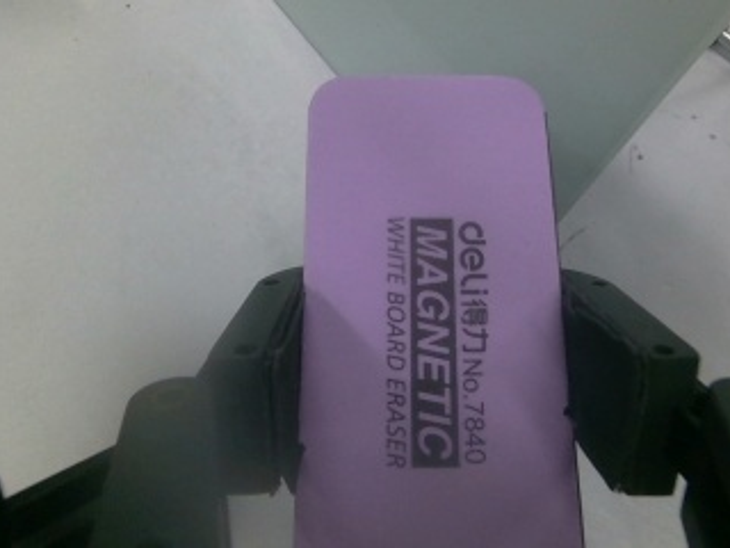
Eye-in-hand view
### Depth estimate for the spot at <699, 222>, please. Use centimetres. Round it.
17cm.

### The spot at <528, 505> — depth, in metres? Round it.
0.08m.

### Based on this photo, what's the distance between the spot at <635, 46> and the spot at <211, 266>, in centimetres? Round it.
14cm.

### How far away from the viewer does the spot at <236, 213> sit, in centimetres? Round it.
18cm.

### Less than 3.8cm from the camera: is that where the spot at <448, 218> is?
No.

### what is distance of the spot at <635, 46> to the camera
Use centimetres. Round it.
11cm.

